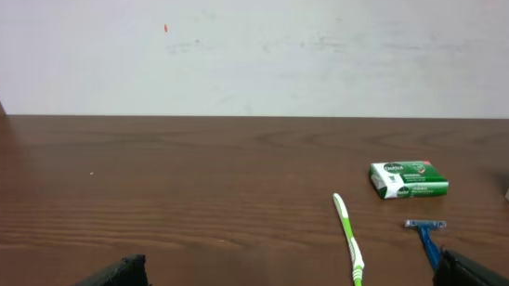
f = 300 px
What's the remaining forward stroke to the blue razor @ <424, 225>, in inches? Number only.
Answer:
7.9
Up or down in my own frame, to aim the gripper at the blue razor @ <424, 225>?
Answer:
down
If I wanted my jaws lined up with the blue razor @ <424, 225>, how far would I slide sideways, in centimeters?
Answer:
15.7 to the right
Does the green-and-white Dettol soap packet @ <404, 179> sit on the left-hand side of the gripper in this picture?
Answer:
No
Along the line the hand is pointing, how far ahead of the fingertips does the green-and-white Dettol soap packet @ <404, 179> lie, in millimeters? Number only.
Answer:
263
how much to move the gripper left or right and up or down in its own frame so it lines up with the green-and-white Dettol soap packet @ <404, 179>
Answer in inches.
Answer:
6.0 to the right, 4.6 down
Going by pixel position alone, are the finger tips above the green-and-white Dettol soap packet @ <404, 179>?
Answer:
No
